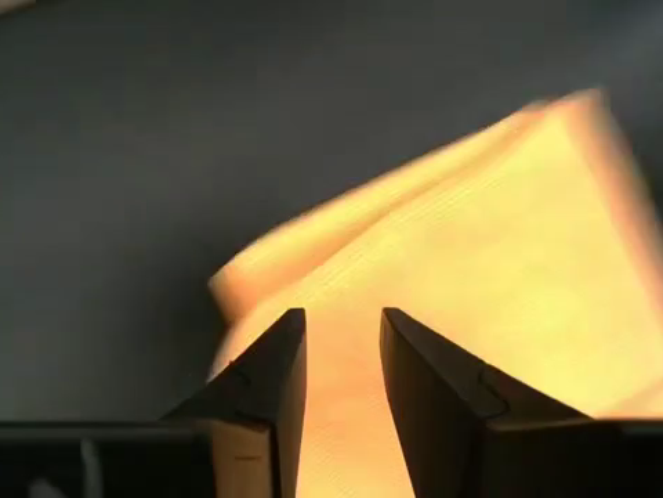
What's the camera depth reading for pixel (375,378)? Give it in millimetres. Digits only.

184

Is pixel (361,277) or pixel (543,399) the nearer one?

pixel (543,399)

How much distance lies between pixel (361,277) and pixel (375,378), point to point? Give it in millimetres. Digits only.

42

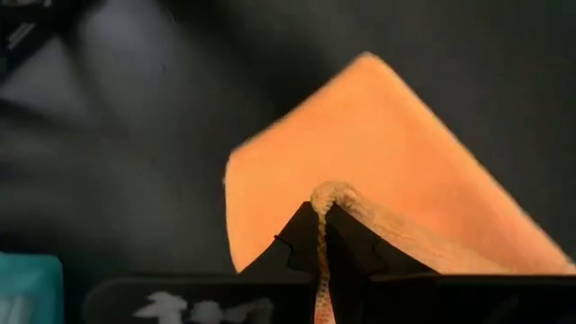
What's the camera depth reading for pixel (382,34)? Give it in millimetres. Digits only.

197

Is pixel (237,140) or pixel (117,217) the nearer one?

pixel (237,140)

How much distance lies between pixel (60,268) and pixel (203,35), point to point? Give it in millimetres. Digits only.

271

